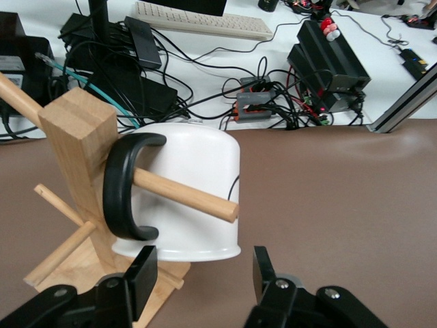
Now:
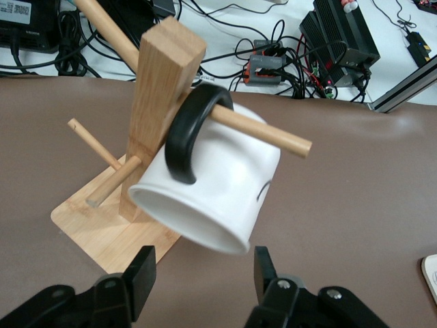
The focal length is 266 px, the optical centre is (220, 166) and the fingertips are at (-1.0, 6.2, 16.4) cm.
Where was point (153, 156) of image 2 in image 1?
[102, 220]
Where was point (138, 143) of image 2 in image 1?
[85, 210]
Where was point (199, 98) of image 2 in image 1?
[115, 166]
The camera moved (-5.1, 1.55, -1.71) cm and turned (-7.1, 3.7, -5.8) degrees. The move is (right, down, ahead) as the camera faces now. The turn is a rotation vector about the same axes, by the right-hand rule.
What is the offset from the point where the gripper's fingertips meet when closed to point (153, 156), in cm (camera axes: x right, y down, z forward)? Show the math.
Same point in image 1: (102, 220)
Lens distortion: small
Corrected for the turn = (102, 220) rotated by (7.1, -3.7, 5.8) degrees = (79, 174)
Disparity in x = 79 - 153 = -74 px
Pixels from centre = 79 - 220 = -141 px
Depth = (focal length * move right - pixels from centre * move ahead) / disparity = (266 * (-5.1) - (-141) * (-1.71)) / (-74) = (-1356.6 - 241.11) / (-74) = -1597.71 / (-74) = 21.6 cm
Right of the camera = (x - centre x) * depth / focal length = (153 - 220) * 21.6 / 266 = -5.4 cm
Down from the camera = (y - centre y) * depth / focal length = (156 - 166) * 21.6 / 266 = -0.8 cm
From the fingertips = (right, down, depth) - fingertips = (-5.4, -0.8, 21.6) - (-1.0, 6.2, 16.4) = (-4.4, -7.0, 5.2) cm
If I closed now, would that point be between the fingertips? no
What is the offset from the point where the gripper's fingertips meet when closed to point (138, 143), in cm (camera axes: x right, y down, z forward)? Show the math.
Same point in image 1: (85, 210)
Lens distortion: small
Corrected for the turn = (85, 210) rotated by (7.1, -3.7, 5.8) degrees = (62, 163)
Disparity in x = 62 - 138 = -76 px
Pixels from centre = 62 - 220 = -158 px
Depth = (focal length * move right - pixels from centre * move ahead) / disparity = (266 * (-5.1) - (-158) * (-1.71)) / (-76) = (-1356.6 - 270.18) / (-76) = -1626.78 / (-76) = 21.4 cm
Right of the camera = (x - centre x) * depth / focal length = (138 - 220) * 21.4 / 266 = -6.6 cm
Down from the camera = (y - centre y) * depth / focal length = (143 - 166) * 21.4 / 266 = -1.9 cm
From the fingertips = (right, down, depth) - fingertips = (-6.6, -1.9, 21.4) - (-1.0, 6.2, 16.4) = (-5.6, -8.1, 5.0) cm
If I closed now, would that point be between the fingertips? no
